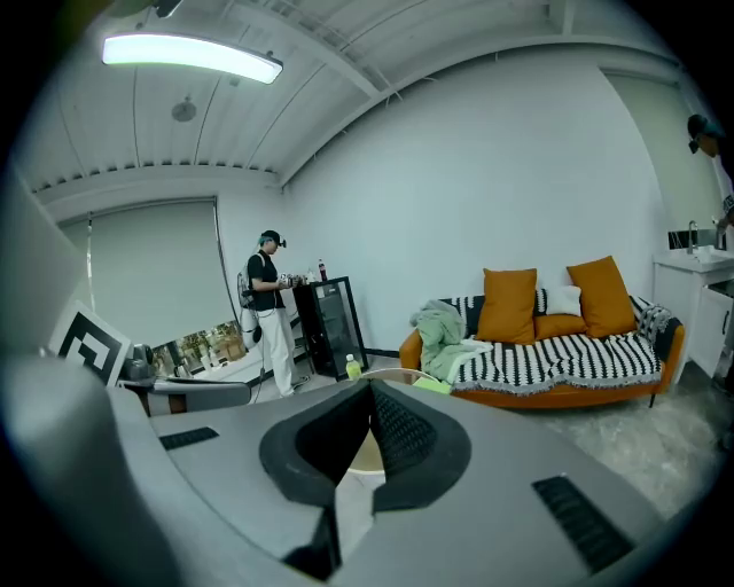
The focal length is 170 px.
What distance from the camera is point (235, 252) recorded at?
1.926m

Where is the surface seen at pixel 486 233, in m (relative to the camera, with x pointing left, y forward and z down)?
(-0.900, 1.144, -0.476)

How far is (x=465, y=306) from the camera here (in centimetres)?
129.7

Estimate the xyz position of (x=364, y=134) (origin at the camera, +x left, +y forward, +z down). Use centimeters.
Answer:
(6.1, 152.1, -178.5)

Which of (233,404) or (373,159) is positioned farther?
(373,159)

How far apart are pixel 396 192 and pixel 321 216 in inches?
44.01

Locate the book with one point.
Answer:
(431, 385)

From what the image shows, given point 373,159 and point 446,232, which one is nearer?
point 446,232

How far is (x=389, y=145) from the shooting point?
1.405m

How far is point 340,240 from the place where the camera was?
6.781ft

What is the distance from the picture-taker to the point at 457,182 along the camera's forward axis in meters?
1.173

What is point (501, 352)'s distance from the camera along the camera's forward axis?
87.6 centimetres

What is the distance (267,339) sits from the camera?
1409mm

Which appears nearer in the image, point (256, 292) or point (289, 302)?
point (256, 292)

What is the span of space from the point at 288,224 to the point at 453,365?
286.9 cm

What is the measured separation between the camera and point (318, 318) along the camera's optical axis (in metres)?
1.650

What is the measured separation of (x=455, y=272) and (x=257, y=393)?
245.6 cm

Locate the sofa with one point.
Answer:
(549, 367)

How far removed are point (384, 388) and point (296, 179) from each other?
3168 mm
